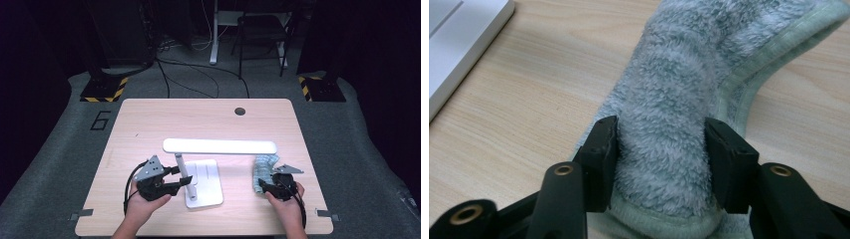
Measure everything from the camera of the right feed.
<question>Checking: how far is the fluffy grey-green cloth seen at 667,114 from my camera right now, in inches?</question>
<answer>Roughly 3.3 inches from the viewpoint.</answer>
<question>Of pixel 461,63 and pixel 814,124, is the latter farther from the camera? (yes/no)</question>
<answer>no</answer>
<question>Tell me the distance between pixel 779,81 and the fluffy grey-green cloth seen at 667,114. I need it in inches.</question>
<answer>About 3.8 inches.</answer>
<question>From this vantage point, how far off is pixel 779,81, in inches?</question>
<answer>Roughly 5.4 inches.</answer>
